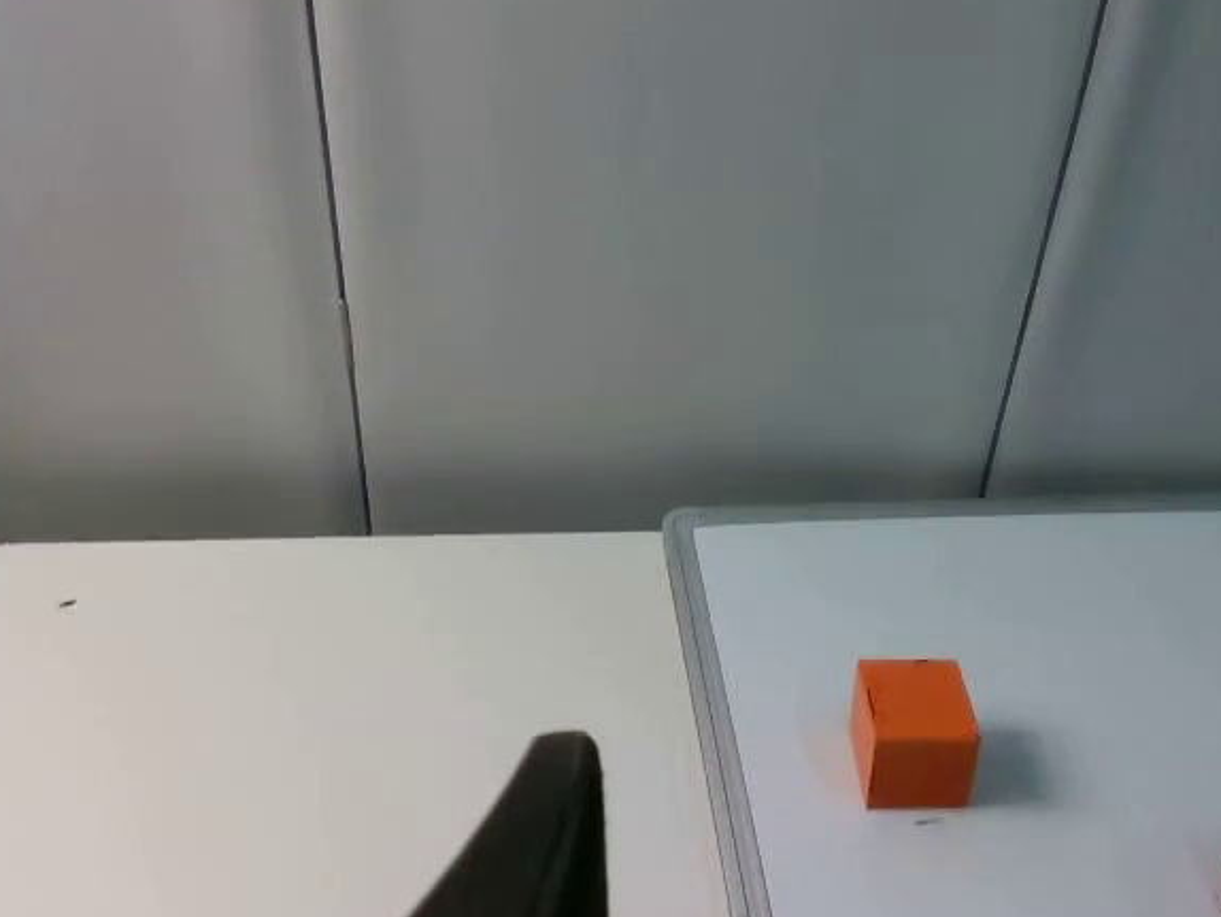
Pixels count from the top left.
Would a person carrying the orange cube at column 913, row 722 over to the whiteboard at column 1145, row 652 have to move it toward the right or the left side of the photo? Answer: right
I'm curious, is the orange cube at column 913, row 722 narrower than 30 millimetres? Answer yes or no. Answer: no
